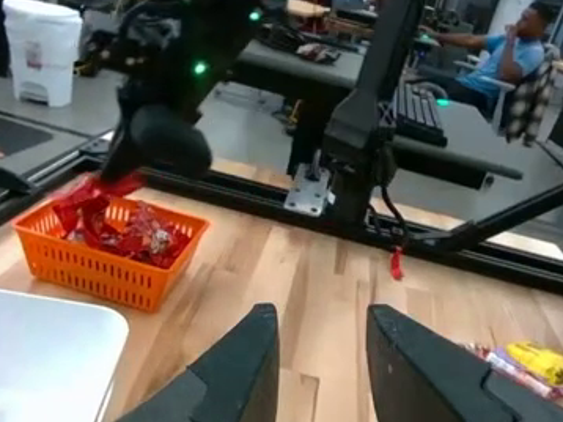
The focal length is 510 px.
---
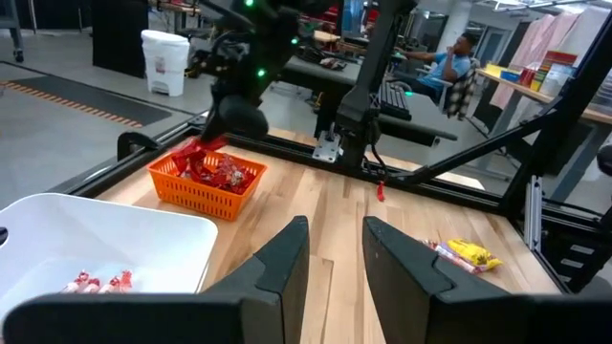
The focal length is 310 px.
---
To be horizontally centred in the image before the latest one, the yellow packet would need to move left.
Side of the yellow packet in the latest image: right.
